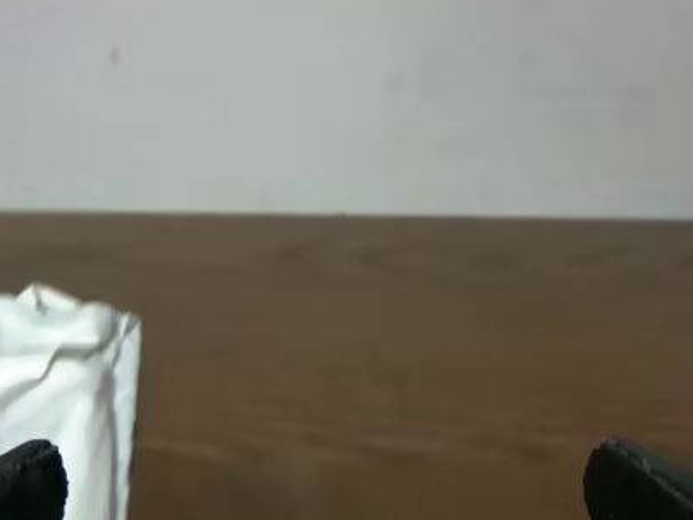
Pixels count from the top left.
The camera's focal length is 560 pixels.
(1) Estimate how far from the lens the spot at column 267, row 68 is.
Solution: Around 560 millimeters.
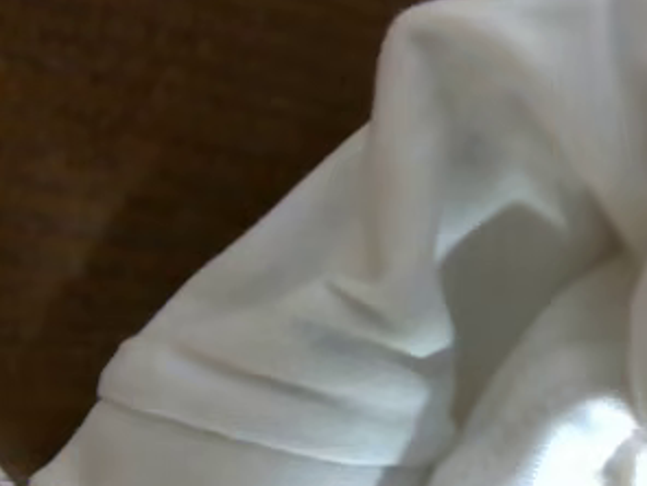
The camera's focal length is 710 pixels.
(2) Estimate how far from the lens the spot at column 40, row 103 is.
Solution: Around 81 millimeters.
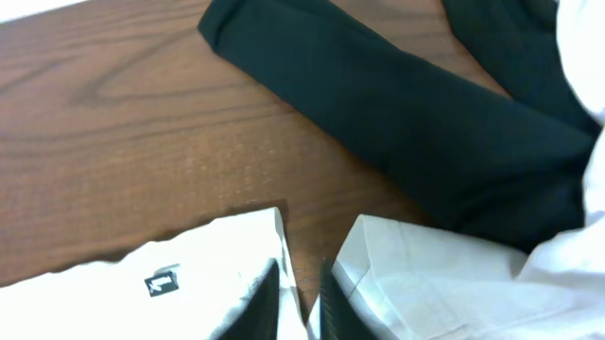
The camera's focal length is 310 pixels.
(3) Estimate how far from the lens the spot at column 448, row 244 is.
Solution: Around 154 millimeters.
